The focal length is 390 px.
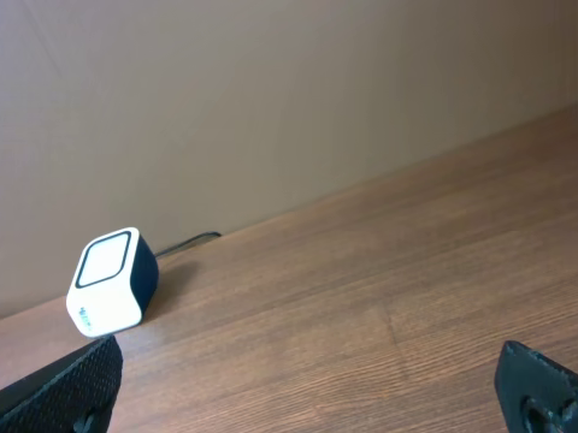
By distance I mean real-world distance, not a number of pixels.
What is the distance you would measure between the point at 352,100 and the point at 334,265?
257mm

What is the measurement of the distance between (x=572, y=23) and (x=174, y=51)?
567 millimetres

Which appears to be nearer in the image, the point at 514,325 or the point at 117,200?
the point at 514,325

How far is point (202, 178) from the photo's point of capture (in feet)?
1.98

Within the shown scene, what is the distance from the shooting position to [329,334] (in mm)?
358

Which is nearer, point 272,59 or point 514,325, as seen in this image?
point 514,325

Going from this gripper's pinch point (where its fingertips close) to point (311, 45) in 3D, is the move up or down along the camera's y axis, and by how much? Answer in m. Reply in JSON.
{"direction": "up", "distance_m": 0.269}

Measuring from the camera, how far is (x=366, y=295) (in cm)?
38.5

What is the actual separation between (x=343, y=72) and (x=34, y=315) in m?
0.61

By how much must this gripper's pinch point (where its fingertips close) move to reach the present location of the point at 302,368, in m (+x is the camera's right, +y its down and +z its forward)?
(0.008, 0.096, 0.238)

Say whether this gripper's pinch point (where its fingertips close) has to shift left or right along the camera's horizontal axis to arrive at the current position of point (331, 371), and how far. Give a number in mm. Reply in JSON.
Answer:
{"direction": "right", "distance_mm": 31}

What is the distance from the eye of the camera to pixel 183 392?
361 millimetres

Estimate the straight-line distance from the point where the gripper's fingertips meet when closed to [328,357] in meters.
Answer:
0.26

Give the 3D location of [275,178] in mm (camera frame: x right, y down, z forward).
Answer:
(-20, -59, 611)

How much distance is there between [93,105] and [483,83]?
562 millimetres

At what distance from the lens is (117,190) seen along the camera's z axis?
0.60 meters

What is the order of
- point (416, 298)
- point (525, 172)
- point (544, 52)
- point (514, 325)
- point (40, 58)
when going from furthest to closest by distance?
1. point (544, 52)
2. point (40, 58)
3. point (525, 172)
4. point (416, 298)
5. point (514, 325)

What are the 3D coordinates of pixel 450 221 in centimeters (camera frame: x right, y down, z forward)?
(18.7, 0.6, 44.2)

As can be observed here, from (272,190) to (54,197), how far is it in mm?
327

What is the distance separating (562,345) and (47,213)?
2.182ft

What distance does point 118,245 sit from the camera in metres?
0.53

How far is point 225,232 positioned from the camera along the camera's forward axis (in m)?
0.65

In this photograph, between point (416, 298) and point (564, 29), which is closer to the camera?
point (416, 298)

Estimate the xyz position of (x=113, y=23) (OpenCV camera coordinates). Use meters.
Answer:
(-0.223, -0.246, 0.505)

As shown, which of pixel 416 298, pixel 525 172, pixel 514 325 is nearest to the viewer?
pixel 514 325

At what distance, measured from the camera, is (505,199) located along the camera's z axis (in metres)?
0.44

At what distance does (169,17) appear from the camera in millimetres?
506
